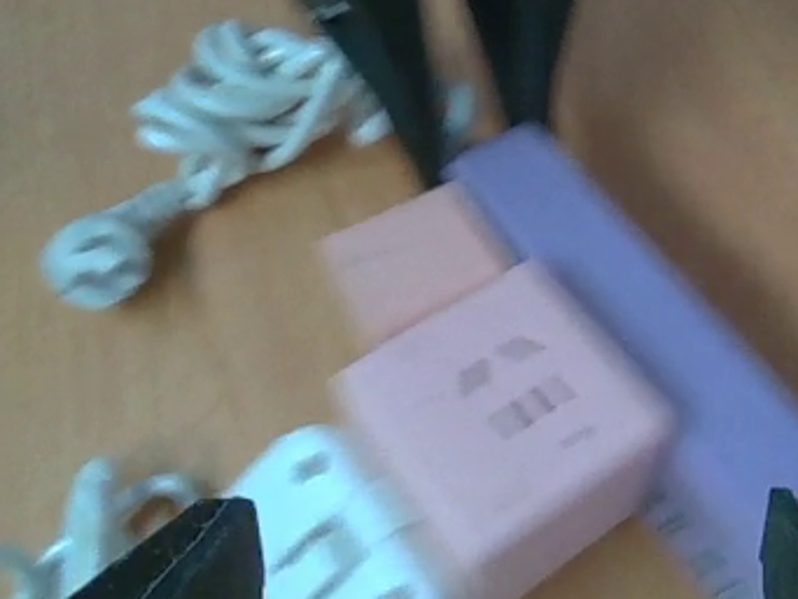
After a left-right flip of the image, is the pink socket cube seen at (502, 413) to the right or left of the purple power strip?
right
Is it true or false that the purple power strip lies on the side of the pink socket cube seen at (502, 413) opposite the left?
true
